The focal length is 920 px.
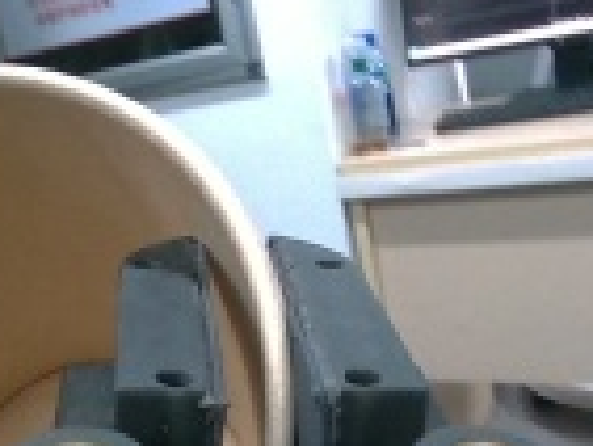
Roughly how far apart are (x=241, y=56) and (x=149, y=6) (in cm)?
20.8

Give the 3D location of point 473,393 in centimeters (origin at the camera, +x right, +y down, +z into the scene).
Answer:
(39.2, 38.9, 215.3)

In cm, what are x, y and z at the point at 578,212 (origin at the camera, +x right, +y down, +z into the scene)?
(43.0, -1.5, 150.6)

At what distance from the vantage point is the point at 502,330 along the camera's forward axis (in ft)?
5.30

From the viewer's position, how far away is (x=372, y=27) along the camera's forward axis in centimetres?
180.0

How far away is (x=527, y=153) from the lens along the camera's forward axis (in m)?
1.50

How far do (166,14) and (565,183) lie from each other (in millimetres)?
740

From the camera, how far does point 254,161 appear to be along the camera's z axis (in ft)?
5.55

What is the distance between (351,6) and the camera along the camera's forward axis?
5.634ft

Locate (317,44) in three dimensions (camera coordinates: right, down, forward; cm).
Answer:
(3.0, -30.3, 159.0)

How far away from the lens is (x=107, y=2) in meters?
1.71

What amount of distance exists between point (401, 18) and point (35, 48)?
744 millimetres

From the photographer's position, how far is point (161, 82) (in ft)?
5.61

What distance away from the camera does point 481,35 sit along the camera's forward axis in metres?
1.87

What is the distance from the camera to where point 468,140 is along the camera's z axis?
1.64 meters
